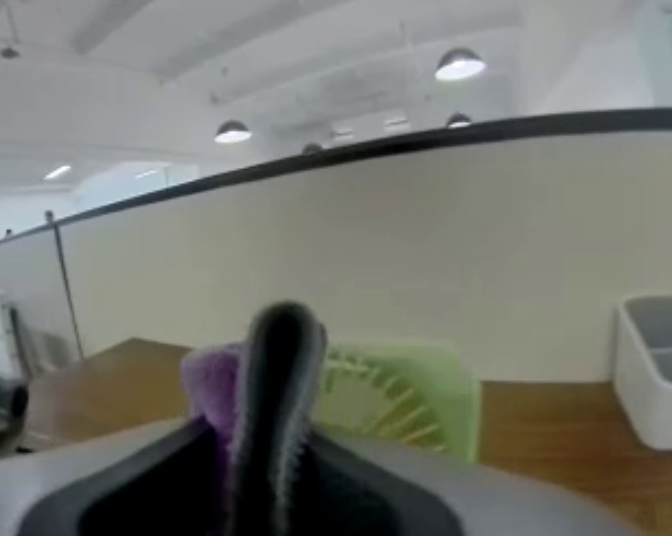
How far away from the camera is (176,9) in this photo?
2.92m

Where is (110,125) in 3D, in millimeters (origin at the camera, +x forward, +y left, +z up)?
(3625, 3048, 2016)

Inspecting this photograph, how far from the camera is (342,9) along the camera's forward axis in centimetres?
347.2

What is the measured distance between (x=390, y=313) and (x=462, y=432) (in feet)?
0.81

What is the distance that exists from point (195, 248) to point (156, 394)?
0.22 m

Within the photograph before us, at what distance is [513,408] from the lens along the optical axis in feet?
1.01

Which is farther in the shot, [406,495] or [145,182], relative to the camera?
[145,182]

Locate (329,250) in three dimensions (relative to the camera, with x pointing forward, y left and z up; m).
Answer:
(0.400, 0.007, 0.021)

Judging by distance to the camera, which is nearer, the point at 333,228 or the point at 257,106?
the point at 333,228

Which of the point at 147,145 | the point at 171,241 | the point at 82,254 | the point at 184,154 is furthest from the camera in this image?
the point at 184,154

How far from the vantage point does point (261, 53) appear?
4.08m

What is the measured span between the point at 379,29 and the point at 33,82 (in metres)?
4.57

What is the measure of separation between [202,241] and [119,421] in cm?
27.6

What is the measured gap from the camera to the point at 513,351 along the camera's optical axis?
0.35 metres

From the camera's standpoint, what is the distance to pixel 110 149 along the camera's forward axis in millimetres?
3705

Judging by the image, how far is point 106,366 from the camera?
0.44m

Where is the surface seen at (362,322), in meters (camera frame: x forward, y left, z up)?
(0.404, -0.033, -0.066)

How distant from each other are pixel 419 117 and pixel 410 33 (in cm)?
161.8

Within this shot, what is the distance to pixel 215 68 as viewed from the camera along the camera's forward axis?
417.2 cm

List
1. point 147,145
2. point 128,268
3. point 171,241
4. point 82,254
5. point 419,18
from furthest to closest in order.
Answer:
point 147,145
point 419,18
point 82,254
point 128,268
point 171,241

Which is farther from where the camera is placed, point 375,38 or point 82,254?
point 375,38

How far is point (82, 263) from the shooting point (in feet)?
1.97

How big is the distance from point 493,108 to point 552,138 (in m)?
5.82
